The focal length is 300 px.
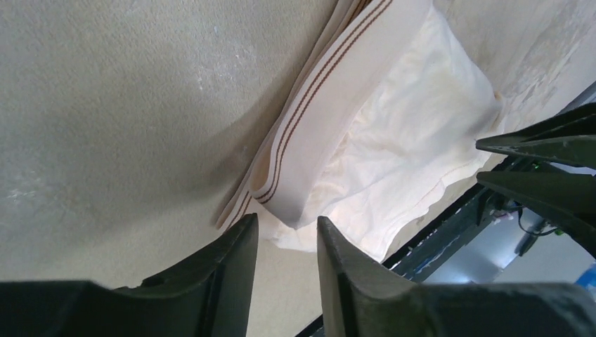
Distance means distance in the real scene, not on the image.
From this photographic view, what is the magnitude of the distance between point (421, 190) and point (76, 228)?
274 mm

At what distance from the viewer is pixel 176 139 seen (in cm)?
13.3

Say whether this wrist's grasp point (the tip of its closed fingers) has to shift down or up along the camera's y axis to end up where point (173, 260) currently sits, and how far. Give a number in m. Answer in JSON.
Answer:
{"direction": "down", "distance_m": 0.026}

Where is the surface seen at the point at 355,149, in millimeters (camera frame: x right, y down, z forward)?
(35, -13, 198)

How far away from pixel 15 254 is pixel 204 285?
0.105 meters

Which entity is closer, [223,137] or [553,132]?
[223,137]

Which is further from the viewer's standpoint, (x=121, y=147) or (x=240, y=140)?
(x=240, y=140)

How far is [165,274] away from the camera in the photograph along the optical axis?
0.079 m

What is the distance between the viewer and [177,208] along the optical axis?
0.152 meters

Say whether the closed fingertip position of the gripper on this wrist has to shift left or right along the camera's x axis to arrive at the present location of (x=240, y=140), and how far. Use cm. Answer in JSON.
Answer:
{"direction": "left", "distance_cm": 2.4}

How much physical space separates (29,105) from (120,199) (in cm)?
4.9

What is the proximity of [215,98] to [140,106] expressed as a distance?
0.030 m

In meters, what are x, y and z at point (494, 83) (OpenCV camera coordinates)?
(0.175, -0.079, 0.274)

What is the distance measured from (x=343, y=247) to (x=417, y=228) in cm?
28.0

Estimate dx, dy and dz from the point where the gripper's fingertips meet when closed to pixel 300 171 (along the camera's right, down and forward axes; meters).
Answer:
(0.006, -0.023, 0.017)

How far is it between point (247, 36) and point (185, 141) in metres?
0.053

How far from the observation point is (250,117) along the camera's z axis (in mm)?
148

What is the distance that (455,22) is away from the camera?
0.650 feet

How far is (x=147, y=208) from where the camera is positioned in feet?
0.467

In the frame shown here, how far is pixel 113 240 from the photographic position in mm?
141

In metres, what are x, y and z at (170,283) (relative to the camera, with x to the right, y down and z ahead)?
(-0.030, 0.026, 0.069)

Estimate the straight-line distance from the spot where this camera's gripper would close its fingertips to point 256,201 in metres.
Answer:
0.036

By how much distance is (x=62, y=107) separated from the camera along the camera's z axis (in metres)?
0.104

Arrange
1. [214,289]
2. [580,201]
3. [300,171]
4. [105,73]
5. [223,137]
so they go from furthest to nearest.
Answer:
[580,201]
[300,171]
[223,137]
[105,73]
[214,289]

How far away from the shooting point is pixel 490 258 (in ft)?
2.168

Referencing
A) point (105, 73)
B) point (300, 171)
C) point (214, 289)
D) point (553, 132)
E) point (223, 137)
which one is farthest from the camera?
point (553, 132)

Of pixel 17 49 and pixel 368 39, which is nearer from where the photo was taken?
pixel 17 49
